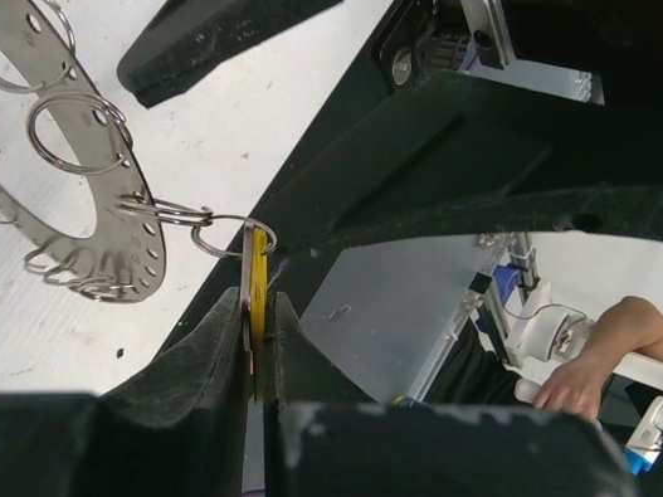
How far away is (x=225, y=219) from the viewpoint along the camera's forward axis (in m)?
0.376

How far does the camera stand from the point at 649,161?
0.377 feet

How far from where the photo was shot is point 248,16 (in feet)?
0.315

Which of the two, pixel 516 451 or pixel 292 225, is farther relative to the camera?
pixel 292 225

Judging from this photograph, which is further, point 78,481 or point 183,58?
point 183,58

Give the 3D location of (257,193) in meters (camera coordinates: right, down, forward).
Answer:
(-0.055, -0.041, 0.395)

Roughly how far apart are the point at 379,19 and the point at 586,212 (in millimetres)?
358

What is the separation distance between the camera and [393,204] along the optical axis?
13.7cm

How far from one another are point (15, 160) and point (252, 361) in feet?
0.629

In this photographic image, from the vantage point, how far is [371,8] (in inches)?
16.67

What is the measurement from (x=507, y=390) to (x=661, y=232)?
112.9cm

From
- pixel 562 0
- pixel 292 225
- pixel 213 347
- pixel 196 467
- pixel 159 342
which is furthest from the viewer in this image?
pixel 159 342

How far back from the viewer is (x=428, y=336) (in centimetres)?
80.1

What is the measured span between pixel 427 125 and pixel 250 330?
2.87 inches

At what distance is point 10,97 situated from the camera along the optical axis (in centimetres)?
23.5

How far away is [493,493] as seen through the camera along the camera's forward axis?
31mm

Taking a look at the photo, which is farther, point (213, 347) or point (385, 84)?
point (385, 84)

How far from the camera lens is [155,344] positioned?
36.6cm

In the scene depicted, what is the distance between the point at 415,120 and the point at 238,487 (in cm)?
10.3

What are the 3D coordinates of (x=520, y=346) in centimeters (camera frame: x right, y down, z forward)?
(36.5, 19.1, 110.6)

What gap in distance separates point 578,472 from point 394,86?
0.473 meters

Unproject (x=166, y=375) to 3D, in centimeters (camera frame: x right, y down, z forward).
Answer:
(-2.6, 2.0, 8.4)

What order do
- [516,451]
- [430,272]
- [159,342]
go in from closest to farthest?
1. [516,451]
2. [159,342]
3. [430,272]
